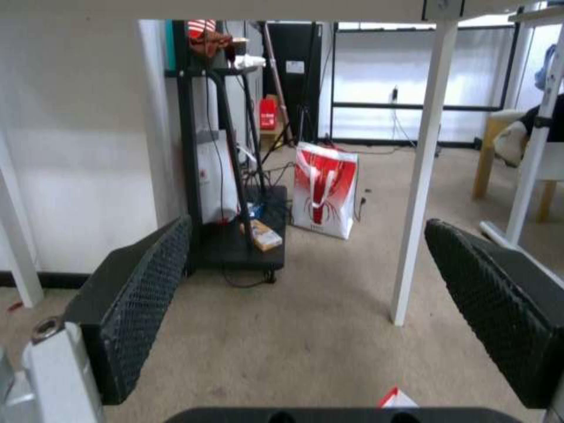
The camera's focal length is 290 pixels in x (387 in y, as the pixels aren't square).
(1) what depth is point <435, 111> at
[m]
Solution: 0.70 metres
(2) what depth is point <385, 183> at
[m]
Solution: 2.02 metres
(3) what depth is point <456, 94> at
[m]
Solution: 2.77 metres
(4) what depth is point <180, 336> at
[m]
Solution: 0.87 metres
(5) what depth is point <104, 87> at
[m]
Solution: 0.83 metres
